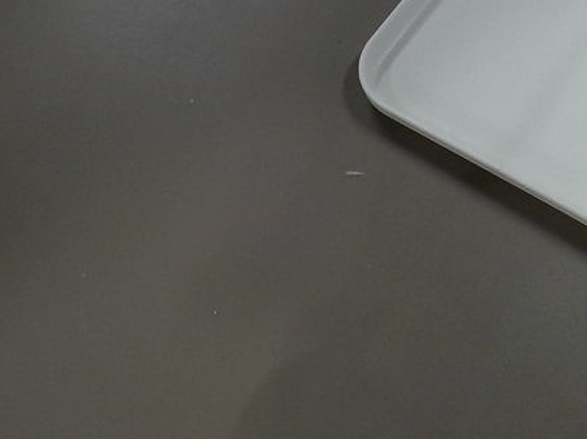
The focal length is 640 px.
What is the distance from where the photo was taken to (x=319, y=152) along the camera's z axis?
0.360m

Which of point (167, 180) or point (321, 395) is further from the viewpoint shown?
point (167, 180)

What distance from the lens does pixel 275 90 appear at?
1.247ft

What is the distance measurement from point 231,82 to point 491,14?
158mm

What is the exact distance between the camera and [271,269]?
13.31 inches

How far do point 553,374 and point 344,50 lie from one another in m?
0.213

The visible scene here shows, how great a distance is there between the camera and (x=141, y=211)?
1.188 ft

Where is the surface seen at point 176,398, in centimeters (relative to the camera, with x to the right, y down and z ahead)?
(-5.9, 9.0, 32.0)

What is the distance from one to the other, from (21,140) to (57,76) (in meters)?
0.048

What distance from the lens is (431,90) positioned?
0.362 metres

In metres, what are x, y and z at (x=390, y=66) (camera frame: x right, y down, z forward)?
(0.056, -0.089, 0.371)

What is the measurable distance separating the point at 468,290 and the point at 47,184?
0.248 meters

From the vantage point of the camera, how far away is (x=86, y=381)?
1.081 ft

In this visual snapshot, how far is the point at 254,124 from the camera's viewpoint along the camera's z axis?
37.3 centimetres

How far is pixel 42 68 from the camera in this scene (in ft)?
1.355

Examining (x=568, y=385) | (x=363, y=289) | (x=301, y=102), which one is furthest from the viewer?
(x=301, y=102)

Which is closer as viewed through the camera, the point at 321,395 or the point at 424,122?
the point at 321,395

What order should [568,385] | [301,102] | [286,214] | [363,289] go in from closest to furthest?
[568,385] < [363,289] < [286,214] < [301,102]

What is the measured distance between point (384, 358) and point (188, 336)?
10.1 cm

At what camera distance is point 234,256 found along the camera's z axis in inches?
13.54

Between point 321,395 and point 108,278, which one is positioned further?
point 108,278

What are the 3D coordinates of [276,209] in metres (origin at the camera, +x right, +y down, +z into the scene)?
(-0.009, -0.006, 0.351)

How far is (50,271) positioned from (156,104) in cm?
11.7
